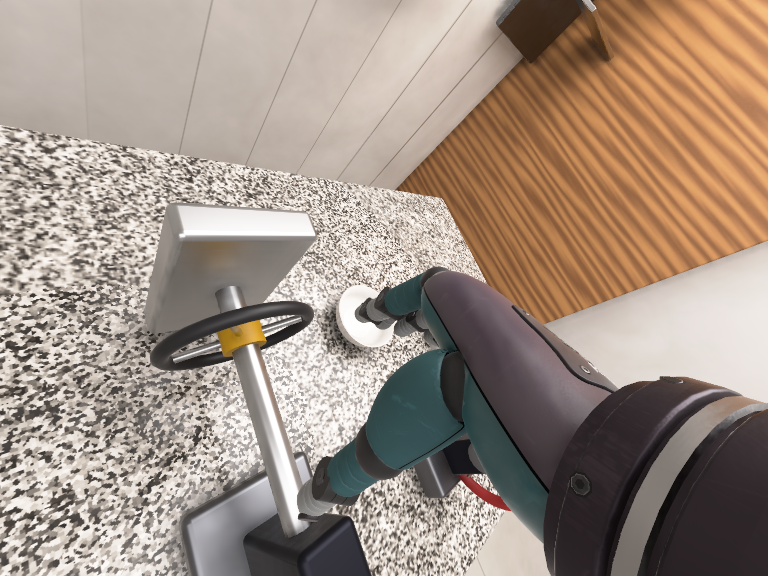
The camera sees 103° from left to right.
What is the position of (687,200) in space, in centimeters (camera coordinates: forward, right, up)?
(131.6, 131.5, 37.9)

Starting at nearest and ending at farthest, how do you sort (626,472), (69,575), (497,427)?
(626,472) → (497,427) → (69,575)

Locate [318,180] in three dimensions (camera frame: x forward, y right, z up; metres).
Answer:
(0.789, -0.170, 0.279)

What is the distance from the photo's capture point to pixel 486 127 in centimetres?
187.9

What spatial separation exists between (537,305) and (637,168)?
80.9 centimetres

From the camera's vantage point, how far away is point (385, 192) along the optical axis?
0.965 m

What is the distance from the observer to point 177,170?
0.557 meters

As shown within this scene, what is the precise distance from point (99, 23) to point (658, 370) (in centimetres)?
267.2

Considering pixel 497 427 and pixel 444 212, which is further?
pixel 444 212

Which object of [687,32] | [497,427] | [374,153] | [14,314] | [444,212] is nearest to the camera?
[497,427]

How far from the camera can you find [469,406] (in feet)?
0.277

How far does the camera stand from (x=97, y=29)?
91.2cm

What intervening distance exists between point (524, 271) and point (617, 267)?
446 mm

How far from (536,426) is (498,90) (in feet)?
7.248

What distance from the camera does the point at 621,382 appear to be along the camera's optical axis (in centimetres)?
170.3

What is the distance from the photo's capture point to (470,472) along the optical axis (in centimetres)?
54.0

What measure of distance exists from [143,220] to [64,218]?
0.286 feet

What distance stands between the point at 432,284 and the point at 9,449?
1.535 feet

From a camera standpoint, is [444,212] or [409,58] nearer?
[444,212]

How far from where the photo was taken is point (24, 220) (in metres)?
0.394

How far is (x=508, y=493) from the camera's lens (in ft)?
0.235

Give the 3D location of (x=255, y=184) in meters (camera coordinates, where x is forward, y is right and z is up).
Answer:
(0.655, -0.277, 0.223)

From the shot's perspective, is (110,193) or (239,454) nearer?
(239,454)
